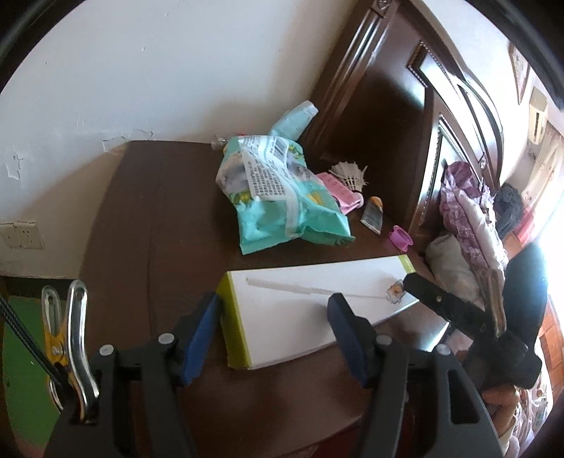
**Question:** Which lies at a shorter distance from the camera: the spot at (248, 85) or the spot at (277, 251)?
**Answer:** The spot at (277, 251).

**Question:** What's the spatial distance between the spot at (248, 85) and the spot at (159, 355)?
**Answer:** Roughly 0.359 meters.

**Question:** Guess how far the spot at (107, 118) is from the lens.
**Answer:** Roughly 0.222 meters.

**Question:** depth from camera for the spot at (159, 355)
**Answer:** Roughly 0.063 meters.

**Question:** What's the range from the camera to the spot at (371, 298)?
**Answer:** Roughly 0.148 meters.

